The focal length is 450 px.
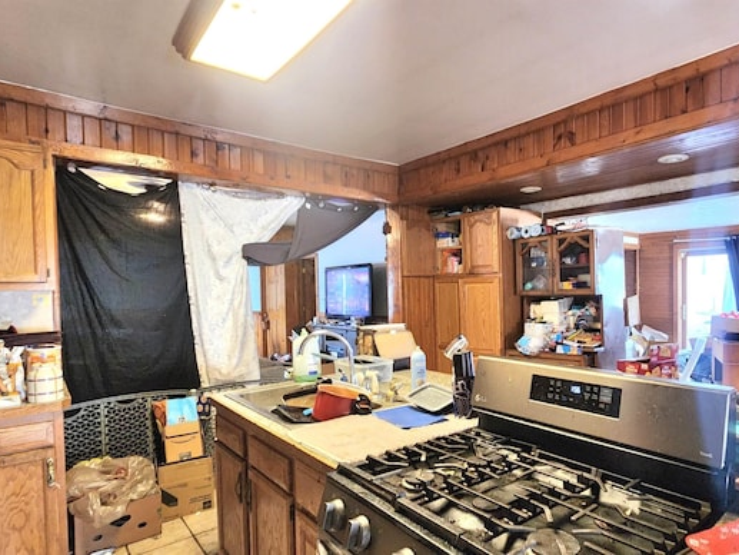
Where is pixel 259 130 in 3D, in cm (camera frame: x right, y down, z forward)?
(-69, -91, 274)

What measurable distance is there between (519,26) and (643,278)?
6454mm

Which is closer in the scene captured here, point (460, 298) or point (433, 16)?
point (433, 16)

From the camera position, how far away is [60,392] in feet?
6.56

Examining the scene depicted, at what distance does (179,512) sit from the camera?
2659mm

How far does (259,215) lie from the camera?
10.2ft

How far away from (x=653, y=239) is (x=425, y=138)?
5.55 metres

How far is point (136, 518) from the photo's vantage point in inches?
93.5

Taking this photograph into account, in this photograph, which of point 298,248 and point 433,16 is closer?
point 433,16

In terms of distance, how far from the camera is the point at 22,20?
1.58 metres

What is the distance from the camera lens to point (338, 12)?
1.44 metres

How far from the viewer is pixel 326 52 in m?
1.86

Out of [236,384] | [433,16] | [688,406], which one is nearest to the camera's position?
[688,406]

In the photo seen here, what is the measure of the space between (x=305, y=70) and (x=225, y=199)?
1.26m

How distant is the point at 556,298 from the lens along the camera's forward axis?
3771 millimetres

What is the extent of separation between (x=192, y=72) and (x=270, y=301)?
3.90 m

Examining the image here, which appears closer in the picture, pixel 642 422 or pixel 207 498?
pixel 642 422

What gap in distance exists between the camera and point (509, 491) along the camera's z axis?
1059 mm

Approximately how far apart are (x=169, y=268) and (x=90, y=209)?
54 centimetres

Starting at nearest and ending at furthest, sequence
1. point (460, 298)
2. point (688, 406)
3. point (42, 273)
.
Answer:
point (688, 406) → point (42, 273) → point (460, 298)

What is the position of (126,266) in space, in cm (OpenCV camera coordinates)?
(-146, -6, 261)

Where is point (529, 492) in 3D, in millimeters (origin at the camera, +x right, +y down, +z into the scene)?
(365, 493, 1042)

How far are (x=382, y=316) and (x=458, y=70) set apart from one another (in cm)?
368
